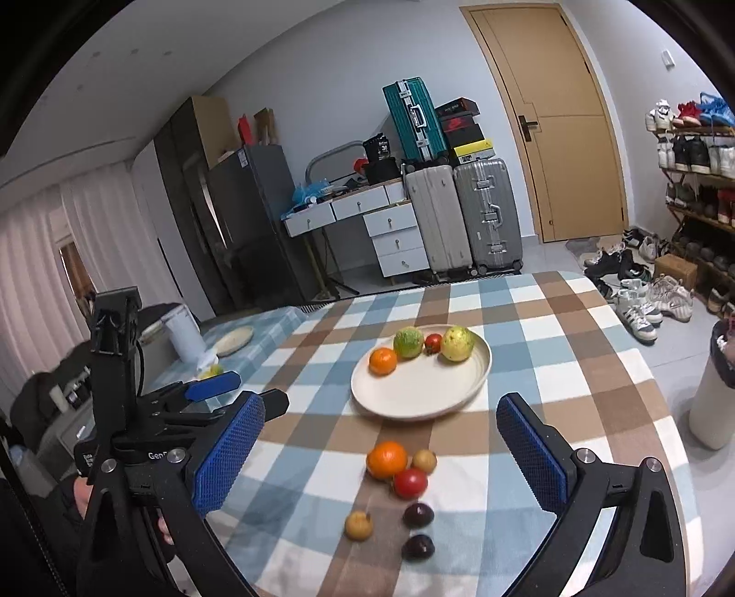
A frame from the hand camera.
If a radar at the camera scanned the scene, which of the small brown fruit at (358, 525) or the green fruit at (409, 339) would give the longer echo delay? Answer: The green fruit.
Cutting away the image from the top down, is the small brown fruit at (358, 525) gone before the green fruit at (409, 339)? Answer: No.
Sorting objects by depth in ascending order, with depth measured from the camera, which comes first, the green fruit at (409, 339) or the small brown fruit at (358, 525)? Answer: The small brown fruit.
